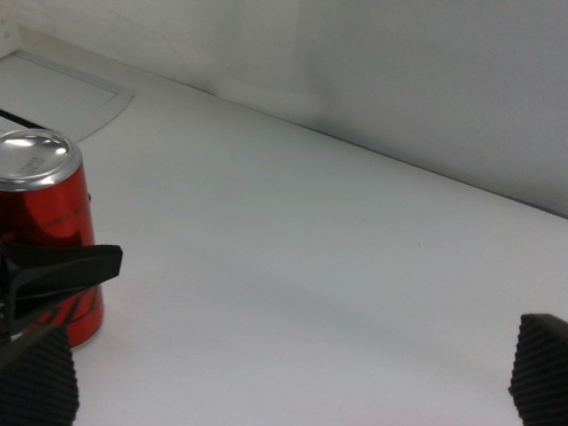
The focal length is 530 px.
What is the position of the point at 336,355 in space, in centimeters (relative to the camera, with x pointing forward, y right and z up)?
(39.3, 3.9, -10.5)

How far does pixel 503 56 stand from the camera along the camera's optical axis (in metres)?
0.459

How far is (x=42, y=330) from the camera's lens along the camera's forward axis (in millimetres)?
109

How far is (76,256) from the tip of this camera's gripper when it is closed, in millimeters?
216

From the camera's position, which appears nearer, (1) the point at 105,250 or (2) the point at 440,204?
(1) the point at 105,250

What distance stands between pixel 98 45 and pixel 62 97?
101 mm

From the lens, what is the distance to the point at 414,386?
37.8 cm

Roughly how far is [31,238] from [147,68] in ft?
1.352

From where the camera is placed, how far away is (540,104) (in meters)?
0.472

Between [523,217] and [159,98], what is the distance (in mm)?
411

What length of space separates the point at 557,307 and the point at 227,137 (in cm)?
35.3

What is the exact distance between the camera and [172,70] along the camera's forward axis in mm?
641

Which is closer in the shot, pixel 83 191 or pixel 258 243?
pixel 83 191

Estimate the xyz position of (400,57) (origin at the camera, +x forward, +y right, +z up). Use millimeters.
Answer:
(501, 108, 144)

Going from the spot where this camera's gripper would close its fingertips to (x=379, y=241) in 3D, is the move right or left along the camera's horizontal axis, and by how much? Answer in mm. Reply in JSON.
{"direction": "right", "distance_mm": 80}

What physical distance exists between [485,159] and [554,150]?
0.198 feet

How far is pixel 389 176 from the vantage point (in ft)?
1.786

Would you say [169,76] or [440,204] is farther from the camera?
[169,76]

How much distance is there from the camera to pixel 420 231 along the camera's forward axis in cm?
48.8

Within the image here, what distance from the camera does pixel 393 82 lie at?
0.521 m

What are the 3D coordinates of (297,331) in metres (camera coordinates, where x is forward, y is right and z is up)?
(0.406, 0.010, -0.090)

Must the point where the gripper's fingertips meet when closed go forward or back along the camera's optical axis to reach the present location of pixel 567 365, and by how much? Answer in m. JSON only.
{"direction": "back", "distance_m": 0.019}

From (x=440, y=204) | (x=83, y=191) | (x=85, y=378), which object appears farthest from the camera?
(x=440, y=204)

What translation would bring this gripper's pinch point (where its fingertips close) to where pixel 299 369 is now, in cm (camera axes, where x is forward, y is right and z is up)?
(26.5, 0.6, -8.0)

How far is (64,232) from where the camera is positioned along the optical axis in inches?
11.91

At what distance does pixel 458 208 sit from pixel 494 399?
0.191 m

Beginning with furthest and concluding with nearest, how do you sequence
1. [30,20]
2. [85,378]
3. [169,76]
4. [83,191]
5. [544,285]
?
[30,20] > [169,76] > [544,285] > [85,378] > [83,191]
